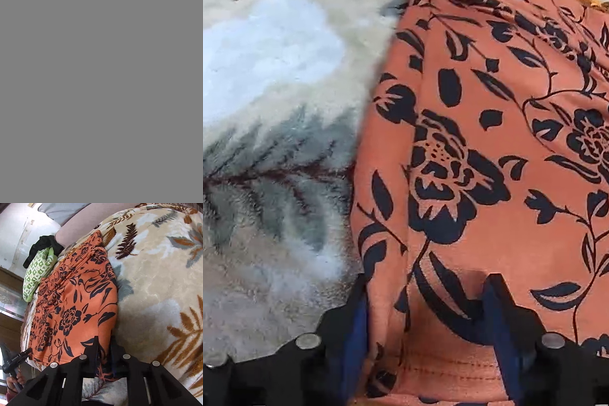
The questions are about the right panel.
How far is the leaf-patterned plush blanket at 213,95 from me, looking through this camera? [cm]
The camera sees the leaf-patterned plush blanket at 213,95 at a depth of 14.0 centimetres.
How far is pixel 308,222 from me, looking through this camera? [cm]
The camera sees pixel 308,222 at a depth of 12.8 centimetres.
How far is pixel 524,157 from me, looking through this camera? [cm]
The camera sees pixel 524,157 at a depth of 16.7 centimetres.
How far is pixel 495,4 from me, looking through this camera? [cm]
The camera sees pixel 495,4 at a depth of 21.6 centimetres.
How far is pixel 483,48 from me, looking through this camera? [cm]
The camera sees pixel 483,48 at a depth of 19.3 centimetres.
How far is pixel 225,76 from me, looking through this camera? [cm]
The camera sees pixel 225,76 at a depth of 14.5 centimetres.
